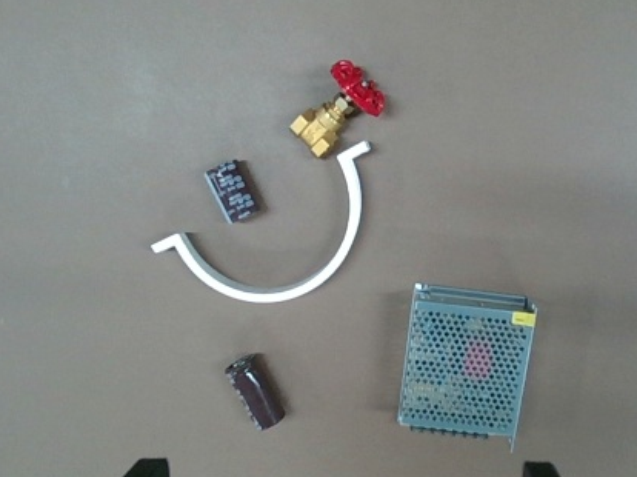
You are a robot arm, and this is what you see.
Operator: Give an estimate of the distance between the capacitor near column 254, row 396 and the point near column 236, row 193.
Robot: Approx. 176 mm.
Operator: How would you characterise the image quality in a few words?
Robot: Evenly lit, slightly soft focus
Operator: How far off is the capacitor near column 254, row 396 from whoever took this picture?
Robot: Approx. 521 mm.
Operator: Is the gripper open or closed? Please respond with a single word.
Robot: Open
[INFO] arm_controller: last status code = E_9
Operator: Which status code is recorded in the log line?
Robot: The recorded status code is E_9.
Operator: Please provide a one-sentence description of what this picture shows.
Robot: The picture shows a brass valve with a red handle, two dark cylindrical components, a white curved piece with bent ends, and a perforated metal box on a plain grey-brown surface.
